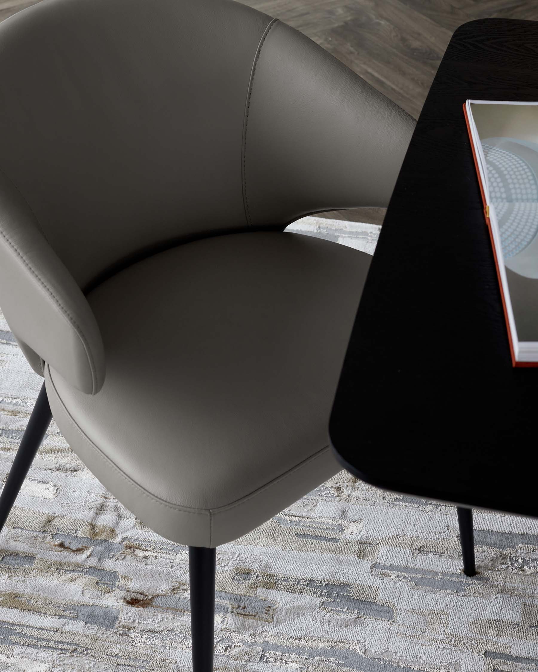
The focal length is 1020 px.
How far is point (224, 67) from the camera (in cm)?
162.7
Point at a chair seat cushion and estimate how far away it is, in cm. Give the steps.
Position in the image: (215, 380)
Opposite edges: (134, 511), (307, 237)
Size in pixels = √((307 − 134)² + (511 − 237)²) = 324 px
Physical size ≈ 46.5 cm
Depth = focal length × physical size ÷ size in pixels = 1020 × 46.5 ÷ 324 = 146.4 cm
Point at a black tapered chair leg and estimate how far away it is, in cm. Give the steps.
Position in the image: (467, 539)
Opposite edges: (464, 507), (470, 576)
Size in pixels = √((470 − 464)² + (576 − 507)²) = 69 px
Physical size ≈ 11.6 cm
Depth = focal length × physical size ÷ size in pixels = 1020 × 11.6 ÷ 69 = 171.5 cm
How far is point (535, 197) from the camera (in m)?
1.27
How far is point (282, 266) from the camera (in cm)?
165.6
